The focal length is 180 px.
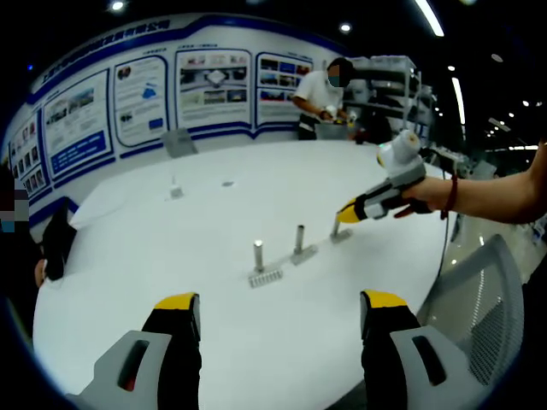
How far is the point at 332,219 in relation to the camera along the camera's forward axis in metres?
0.413

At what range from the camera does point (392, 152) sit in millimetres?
218

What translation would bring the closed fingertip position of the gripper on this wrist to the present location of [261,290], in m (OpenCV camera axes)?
(-0.028, 0.062, 0.135)

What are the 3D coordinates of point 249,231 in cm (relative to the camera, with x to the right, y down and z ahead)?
(-5.9, 4.5, 37.4)

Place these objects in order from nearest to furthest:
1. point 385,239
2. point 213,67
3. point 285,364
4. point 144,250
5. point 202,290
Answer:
point 285,364, point 202,290, point 144,250, point 385,239, point 213,67

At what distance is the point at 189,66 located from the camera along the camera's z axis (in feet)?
4.596

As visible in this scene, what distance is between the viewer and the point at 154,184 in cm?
60.1

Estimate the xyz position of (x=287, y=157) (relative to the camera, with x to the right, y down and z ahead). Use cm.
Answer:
(5.2, -26.3, 89.4)

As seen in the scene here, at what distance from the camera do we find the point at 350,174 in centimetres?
70.4

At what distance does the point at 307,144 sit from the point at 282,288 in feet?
3.789

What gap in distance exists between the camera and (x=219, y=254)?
0.312 metres

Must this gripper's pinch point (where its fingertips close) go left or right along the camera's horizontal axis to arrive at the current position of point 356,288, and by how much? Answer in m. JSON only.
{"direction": "right", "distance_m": 0.122}

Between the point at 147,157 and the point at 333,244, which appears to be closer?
the point at 333,244

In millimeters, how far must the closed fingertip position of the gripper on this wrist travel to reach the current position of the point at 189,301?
62

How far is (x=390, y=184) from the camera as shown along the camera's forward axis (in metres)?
0.272

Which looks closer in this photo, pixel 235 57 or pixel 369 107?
pixel 235 57

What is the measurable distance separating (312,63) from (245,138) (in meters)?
1.649

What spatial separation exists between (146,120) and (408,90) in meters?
2.995

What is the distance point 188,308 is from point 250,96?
245.6cm

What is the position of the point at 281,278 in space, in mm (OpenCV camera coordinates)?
(7, 109, 271)

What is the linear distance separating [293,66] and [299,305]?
112.20 inches

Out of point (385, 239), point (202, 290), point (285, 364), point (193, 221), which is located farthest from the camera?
point (193, 221)

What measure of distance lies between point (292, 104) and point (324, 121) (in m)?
1.159

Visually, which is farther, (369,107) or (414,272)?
(369,107)

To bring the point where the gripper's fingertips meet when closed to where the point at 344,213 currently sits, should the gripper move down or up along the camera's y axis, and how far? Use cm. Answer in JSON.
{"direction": "up", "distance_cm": 5.2}

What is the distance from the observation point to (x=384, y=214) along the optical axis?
0.255 meters

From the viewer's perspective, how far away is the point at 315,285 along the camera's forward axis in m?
0.259
